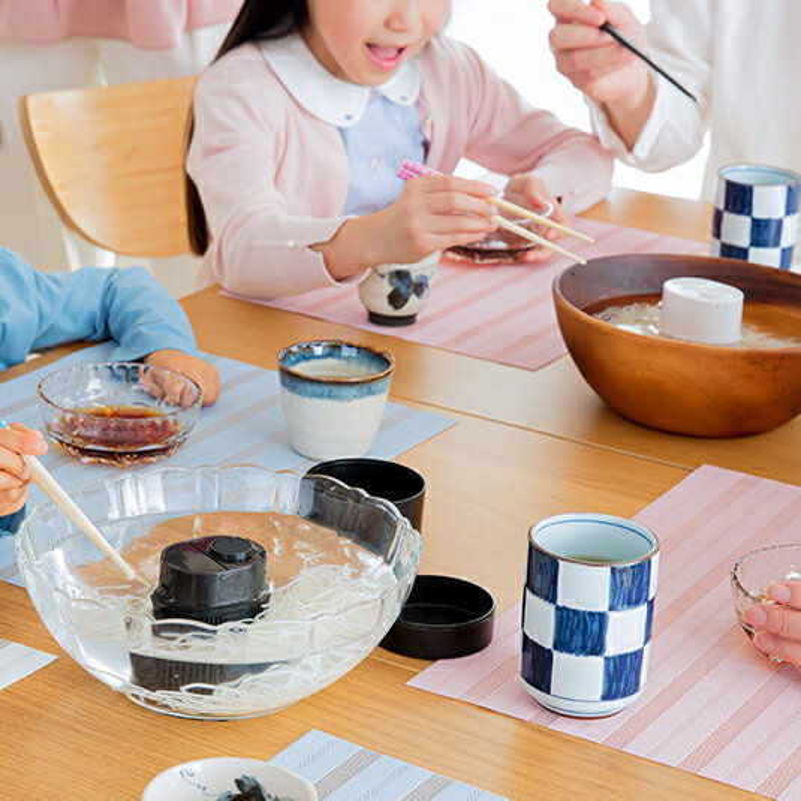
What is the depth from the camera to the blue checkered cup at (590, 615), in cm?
170.7
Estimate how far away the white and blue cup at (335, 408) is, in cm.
199.5
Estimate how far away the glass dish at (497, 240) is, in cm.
242.6
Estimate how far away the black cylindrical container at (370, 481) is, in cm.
187.9
